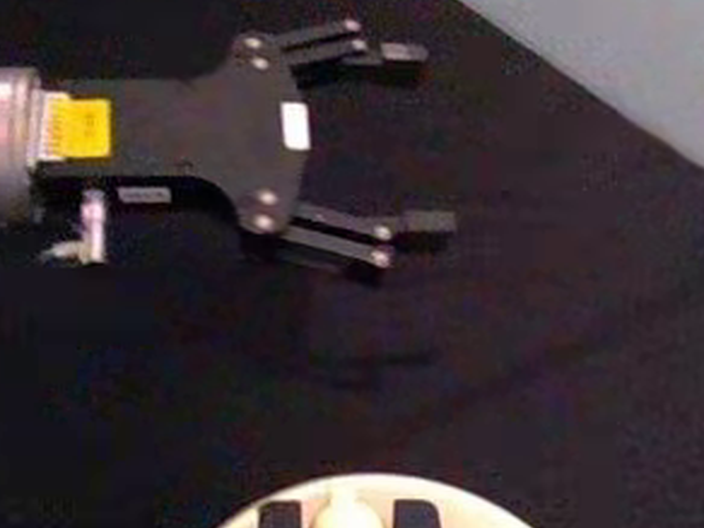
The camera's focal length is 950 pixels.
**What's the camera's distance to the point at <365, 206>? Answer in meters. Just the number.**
0.525

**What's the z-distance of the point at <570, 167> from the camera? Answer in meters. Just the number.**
0.549

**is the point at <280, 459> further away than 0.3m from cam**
Yes

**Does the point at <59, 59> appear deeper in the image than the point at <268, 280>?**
Yes

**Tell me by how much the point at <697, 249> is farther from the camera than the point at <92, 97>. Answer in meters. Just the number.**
0.157

